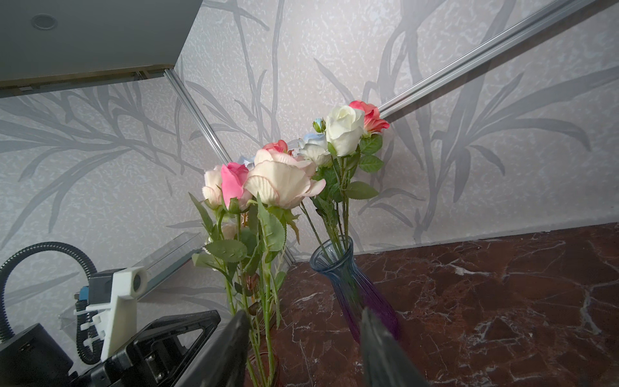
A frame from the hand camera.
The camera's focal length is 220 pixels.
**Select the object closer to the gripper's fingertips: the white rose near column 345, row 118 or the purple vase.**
the white rose

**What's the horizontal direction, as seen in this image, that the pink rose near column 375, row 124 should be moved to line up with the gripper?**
left

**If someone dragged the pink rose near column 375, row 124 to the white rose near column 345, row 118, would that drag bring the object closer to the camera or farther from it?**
closer

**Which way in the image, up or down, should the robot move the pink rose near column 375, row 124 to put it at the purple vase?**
down

